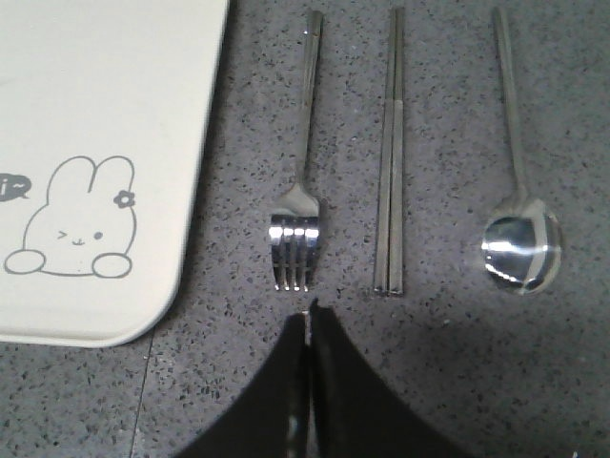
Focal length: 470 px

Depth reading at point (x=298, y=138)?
~267 millimetres
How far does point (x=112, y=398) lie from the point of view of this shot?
~215 millimetres
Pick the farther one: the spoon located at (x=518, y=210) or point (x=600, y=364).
The spoon located at (x=518, y=210)
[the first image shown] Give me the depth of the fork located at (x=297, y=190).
~237 millimetres
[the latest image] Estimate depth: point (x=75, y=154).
~272 millimetres
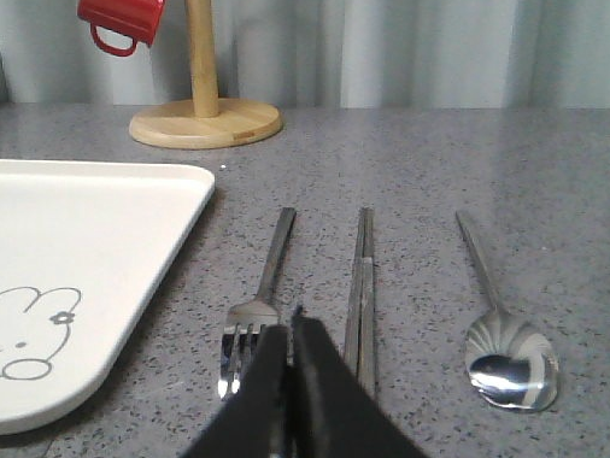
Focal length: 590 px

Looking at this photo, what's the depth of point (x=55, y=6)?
~648 millimetres
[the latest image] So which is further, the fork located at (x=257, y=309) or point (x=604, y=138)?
Point (x=604, y=138)
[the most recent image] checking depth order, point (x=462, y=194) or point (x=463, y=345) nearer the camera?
Point (x=463, y=345)
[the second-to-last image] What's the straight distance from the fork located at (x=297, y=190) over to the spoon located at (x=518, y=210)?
~112 millimetres
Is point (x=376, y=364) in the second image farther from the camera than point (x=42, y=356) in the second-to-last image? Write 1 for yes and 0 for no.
1
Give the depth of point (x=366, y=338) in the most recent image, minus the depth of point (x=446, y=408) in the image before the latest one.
70 millimetres
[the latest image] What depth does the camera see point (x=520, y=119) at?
~606 millimetres
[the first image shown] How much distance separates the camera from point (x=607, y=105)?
~263 millimetres
